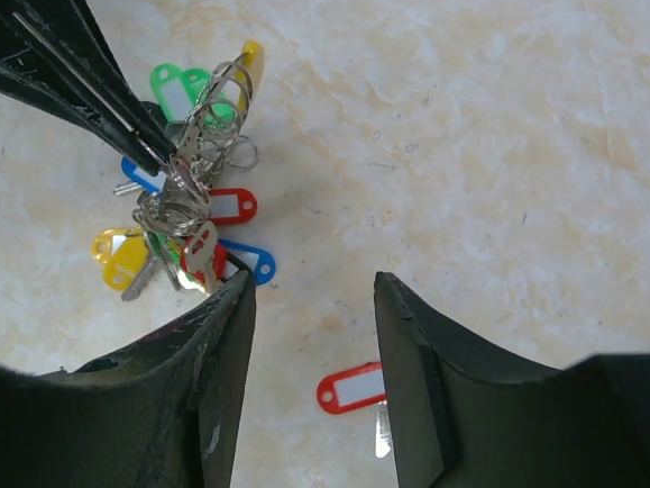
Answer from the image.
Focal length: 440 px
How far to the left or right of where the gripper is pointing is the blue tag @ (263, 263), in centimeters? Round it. My estimate is 4 centimeters left.
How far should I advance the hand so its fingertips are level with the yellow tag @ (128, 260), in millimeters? Close to 67 millimeters.
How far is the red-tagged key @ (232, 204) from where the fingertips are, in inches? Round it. Close to 6 inches.
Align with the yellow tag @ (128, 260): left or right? Left, judging by the image.
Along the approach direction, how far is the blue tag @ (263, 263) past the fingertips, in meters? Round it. Still 0.07 meters.
